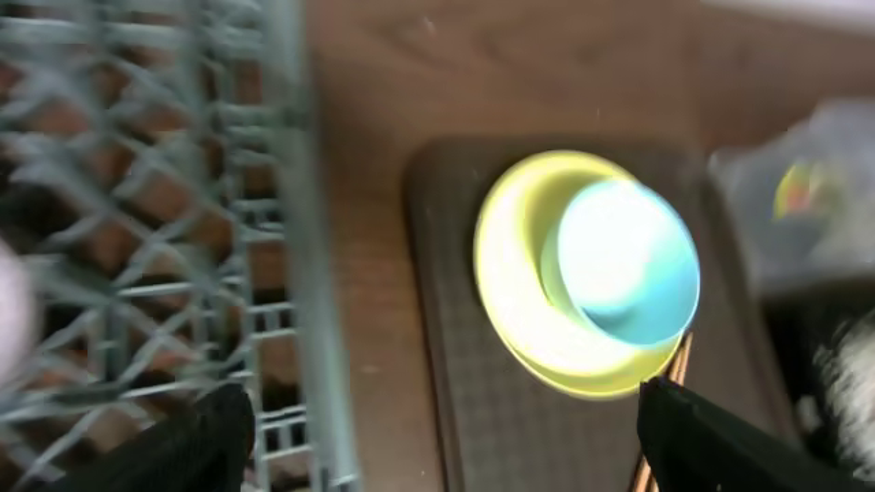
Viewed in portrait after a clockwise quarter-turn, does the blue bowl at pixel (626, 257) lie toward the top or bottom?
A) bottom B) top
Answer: A
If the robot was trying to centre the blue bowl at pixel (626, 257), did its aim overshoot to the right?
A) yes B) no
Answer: B
